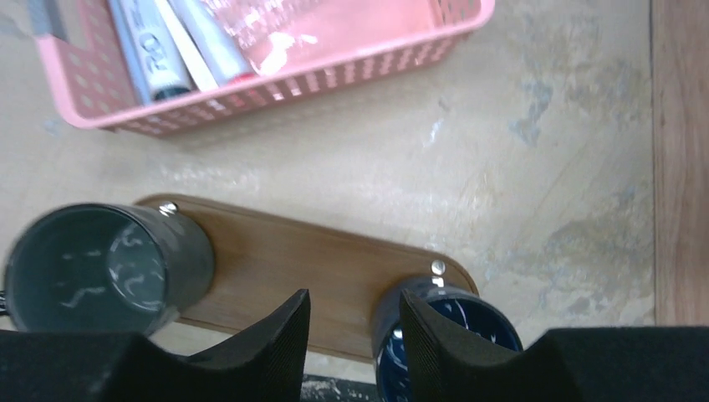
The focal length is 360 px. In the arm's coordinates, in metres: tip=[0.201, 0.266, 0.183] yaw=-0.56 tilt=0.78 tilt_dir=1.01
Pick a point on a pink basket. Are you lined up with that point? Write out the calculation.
Pink basket: at (87, 73)
Spot straight below the gripper: (356, 258)
Error right in the image ≈ -0.190 m
Error up in the image ≈ 0.135 m
Image right, in the arm's axes = (cos(yaw), sin(yaw)) = (cos(-0.56), sin(-0.56)) = (0.847, -0.531)
Image up, in the arm's axes = (-sin(yaw), cos(yaw)) = (0.531, 0.847)
Move = error right · image right + error up · image up = -0.190 · (0.847, -0.531) + 0.135 · (0.531, 0.847) = (-0.089, 0.215) m
New position = tip + move = (0.201, 0.266) + (-0.089, 0.215) = (0.112, 0.481) m
Length of the move = √((-0.089)² + 0.215²) = 0.233 m
Lined up (within 0.02 m)? 0.233 ≥ 0.02, so no
